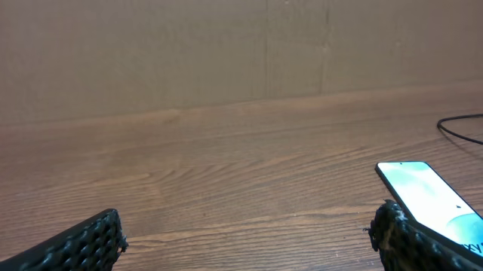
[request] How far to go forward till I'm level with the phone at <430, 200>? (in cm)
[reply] 16.7
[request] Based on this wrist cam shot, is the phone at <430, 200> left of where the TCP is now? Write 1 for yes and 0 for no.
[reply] 0
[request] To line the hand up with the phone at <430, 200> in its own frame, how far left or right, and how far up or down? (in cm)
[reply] right: 23.6; down: 13.3
